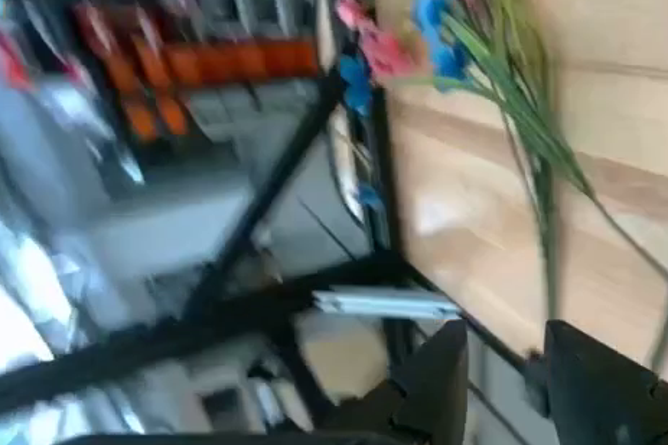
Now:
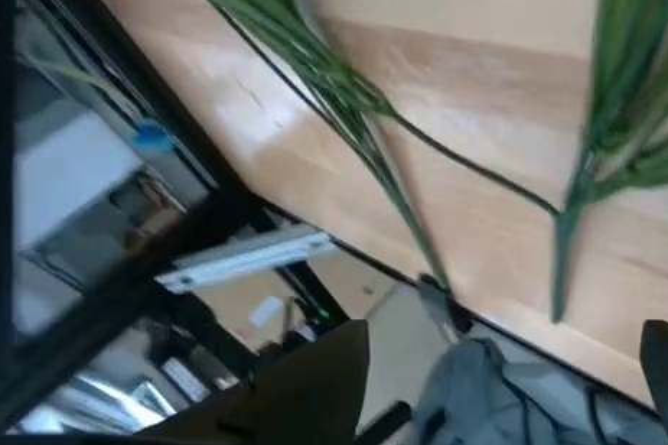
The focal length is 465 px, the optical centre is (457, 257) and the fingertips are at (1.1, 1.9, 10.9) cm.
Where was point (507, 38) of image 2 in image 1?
out of view
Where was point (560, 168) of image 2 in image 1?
out of view
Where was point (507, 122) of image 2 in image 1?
[658, 225]
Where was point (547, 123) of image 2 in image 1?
out of view
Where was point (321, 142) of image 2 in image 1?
[503, 225]
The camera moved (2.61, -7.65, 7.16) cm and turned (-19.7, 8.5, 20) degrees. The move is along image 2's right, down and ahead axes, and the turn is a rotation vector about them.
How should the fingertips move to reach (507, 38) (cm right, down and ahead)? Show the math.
Match in image 1: out of view, so can't triangulate
Depth ≈ 11.9 cm
Right of the camera = (x - centre x) * depth / focal length = (507 - 457) * 11.9 / 465 = 1.3 cm
Down from the camera = (y - centre y) * depth / focal length = (38 - 257) * 11.9 / 465 = -5.6 cm
Offset = (right, down, depth) - fingertips = (1.3, -5.6, 11.9) - (1.1, 1.9, 10.9) = (0.2, -7.5, 1.0) cm
Between the fingers? no
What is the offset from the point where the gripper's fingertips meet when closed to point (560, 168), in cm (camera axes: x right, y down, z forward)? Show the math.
Match in image 1: out of view, so can't triangulate
Depth ≈ 14.4 cm
Right of the camera = (x - centre x) * depth / focal length = (560 - 457) * 14.4 / 465 = 3.2 cm
Down from the camera = (y - centre y) * depth / focal length = (168 - 257) * 14.4 / 465 = -2.8 cm
Offset = (right, down, depth) - fingertips = (3.2, -2.8, 14.4) - (1.1, 1.9, 10.9) = (2.1, -4.7, 3.5) cm
Between the fingers? no
